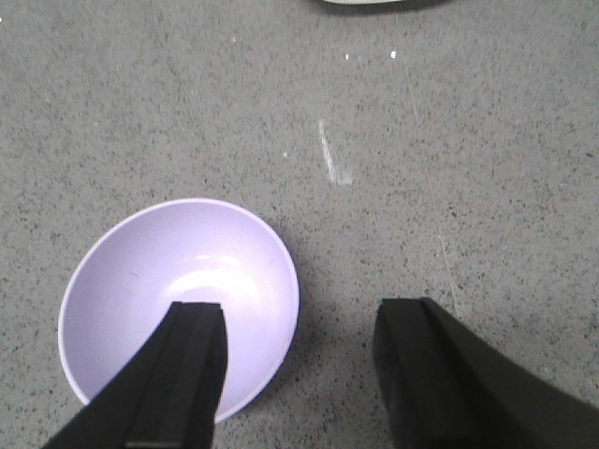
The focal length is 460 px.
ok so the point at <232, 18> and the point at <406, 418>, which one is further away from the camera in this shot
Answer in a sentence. Between the point at <406, 418> and the point at <232, 18>, the one that lies farther from the camera is the point at <232, 18>.
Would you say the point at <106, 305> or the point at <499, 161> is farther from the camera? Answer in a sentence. Looking at the point at <106, 305> and the point at <499, 161>, the one further back is the point at <499, 161>.
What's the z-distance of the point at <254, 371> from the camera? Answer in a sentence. From the viewpoint of this photo, the point at <254, 371> is 26.2 centimetres away.
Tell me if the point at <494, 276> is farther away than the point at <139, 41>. No
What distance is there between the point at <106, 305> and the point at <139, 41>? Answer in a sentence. Measured point to point, the point at <106, 305> and the point at <139, 41> are 28.4 centimetres apart.
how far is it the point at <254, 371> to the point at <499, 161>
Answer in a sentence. The point at <254, 371> and the point at <499, 161> sit about 24.4 centimetres from each other.
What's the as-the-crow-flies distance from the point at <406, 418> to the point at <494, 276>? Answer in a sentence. The estimated distance from the point at <494, 276> to the point at <406, 418> is 25.9 centimetres.
